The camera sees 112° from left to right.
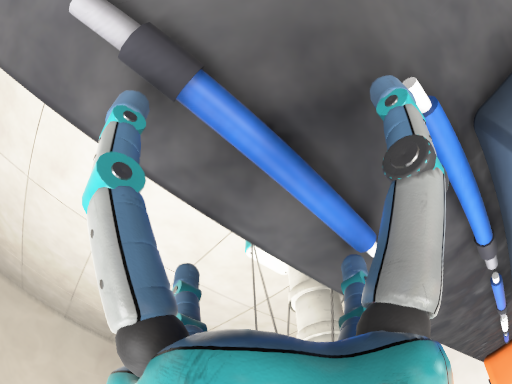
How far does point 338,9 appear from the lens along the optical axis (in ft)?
0.282

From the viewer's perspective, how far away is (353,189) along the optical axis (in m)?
0.137

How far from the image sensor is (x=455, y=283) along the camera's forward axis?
20.3cm

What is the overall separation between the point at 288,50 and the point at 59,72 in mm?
113

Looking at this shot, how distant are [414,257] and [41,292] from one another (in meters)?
2.925

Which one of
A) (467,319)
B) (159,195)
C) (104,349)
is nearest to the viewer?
(467,319)

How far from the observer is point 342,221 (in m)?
0.129

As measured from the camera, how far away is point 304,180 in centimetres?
11.6

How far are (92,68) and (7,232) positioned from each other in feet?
7.386

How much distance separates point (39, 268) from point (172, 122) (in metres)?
2.364

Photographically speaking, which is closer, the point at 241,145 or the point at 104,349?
the point at 241,145

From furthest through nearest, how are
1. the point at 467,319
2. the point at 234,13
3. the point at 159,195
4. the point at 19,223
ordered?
1. the point at 19,223
2. the point at 159,195
3. the point at 467,319
4. the point at 234,13

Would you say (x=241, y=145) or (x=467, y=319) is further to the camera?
(x=467, y=319)

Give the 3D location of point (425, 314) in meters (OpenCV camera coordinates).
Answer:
(0.033, 0.024, 0.039)

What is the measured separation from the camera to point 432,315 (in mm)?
41

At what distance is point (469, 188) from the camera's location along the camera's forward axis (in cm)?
11.7

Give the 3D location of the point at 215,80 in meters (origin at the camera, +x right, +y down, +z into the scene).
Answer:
(-0.017, -0.048, 0.105)

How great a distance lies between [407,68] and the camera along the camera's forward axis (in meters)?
0.098

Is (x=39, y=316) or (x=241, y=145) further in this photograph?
(x=39, y=316)

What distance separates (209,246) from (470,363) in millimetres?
2710

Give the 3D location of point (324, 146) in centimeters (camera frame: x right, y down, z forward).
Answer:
(3.3, -2.2, 12.3)

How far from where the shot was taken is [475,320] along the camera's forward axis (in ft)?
0.929

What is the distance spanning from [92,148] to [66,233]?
706 mm
